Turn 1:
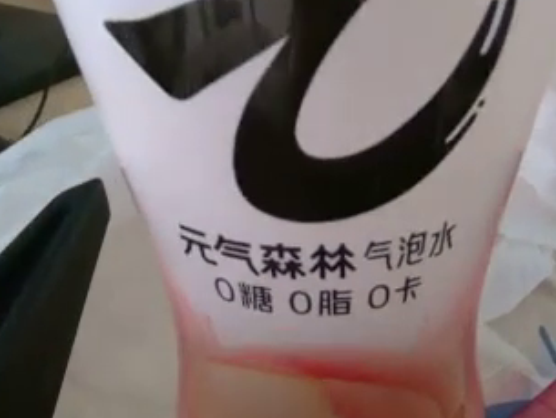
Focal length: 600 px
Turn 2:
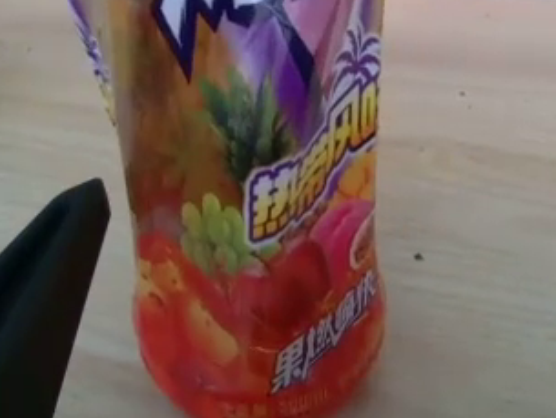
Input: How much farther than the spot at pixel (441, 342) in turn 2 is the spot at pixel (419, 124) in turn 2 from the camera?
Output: About 0.11 meters.
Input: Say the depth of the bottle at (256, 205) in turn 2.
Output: About 0.11 meters.
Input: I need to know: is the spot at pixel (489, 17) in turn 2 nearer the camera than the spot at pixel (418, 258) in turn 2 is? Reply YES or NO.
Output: NO.
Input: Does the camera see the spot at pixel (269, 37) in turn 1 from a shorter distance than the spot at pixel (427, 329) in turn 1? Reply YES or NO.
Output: YES.
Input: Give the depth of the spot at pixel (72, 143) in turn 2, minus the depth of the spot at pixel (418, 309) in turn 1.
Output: 0.21 meters.
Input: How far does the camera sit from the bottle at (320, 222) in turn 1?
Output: About 0.07 meters.
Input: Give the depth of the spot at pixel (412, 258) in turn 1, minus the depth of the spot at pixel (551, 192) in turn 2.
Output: -0.15 meters.
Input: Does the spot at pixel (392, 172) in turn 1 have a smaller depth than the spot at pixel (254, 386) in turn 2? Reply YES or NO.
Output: YES.
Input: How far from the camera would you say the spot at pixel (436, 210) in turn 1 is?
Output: About 0.07 meters.
